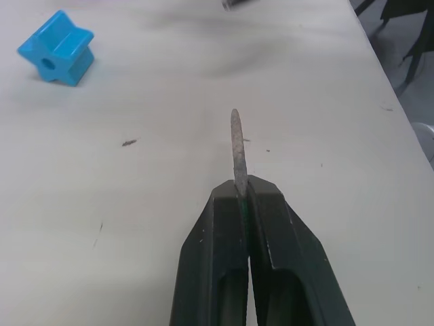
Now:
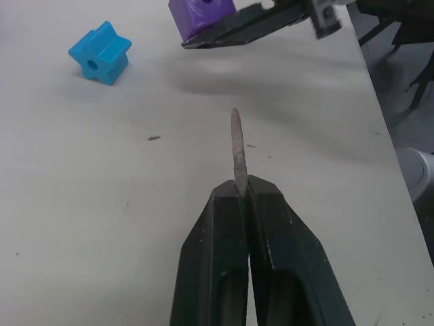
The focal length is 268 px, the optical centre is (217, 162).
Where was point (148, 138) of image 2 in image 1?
[123, 143]
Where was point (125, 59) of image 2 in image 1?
[88, 54]
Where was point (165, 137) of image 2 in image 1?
[142, 140]
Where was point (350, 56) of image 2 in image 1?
[346, 26]
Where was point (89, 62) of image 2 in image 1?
[44, 60]
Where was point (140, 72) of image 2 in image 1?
[109, 67]
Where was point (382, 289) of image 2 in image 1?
[423, 300]
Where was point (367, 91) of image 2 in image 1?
[370, 63]
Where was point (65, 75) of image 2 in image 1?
[21, 80]
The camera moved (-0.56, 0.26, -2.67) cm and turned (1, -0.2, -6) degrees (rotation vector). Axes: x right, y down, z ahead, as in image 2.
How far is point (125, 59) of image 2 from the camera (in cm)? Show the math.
Match in image 1: (88, 54)
Lens distortion: small
With the camera's turn undone = (88, 54) rotated by (-1, 0.2, 6) degrees = (102, 47)
Parallax in x = 102 - 125 = -23 px
Pixels from centre = 102 - 217 = -115 px
Depth = (focal length * move right - pixels from centre * move ahead) / parallax = (268 * (-0.56) - (-115) * (-2.67)) / (-23) = (-150.08 - 307.05) / (-23) = -457.13 / (-23) = 19.9 cm
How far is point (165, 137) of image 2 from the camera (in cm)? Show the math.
Match in image 1: (142, 140)
Lens distortion: small
With the camera's turn undone = (142, 140) rotated by (-1, 0.2, 6) degrees = (146, 137)
Parallax in x = 146 - 165 = -19 px
Pixels from centre = 146 - 217 = -71 px
Depth = (focal length * move right - pixels from centre * move ahead) / parallax = (268 * (-0.56) - (-71) * (-2.67)) / (-19) = (-150.08 - 189.57) / (-19) = -339.65 / (-19) = 17.9 cm
